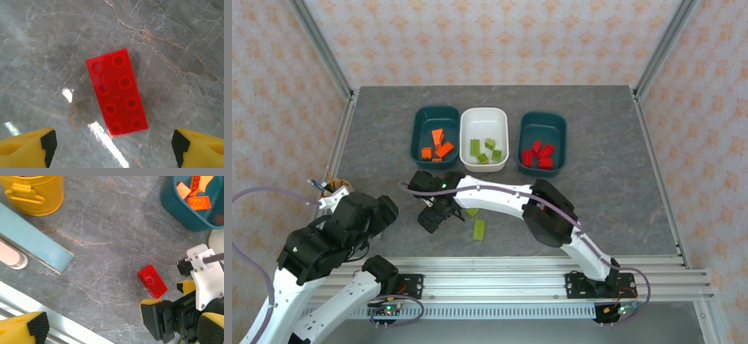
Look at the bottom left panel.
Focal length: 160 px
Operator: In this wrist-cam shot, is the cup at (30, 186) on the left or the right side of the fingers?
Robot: Left.
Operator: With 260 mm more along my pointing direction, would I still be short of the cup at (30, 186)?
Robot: No.
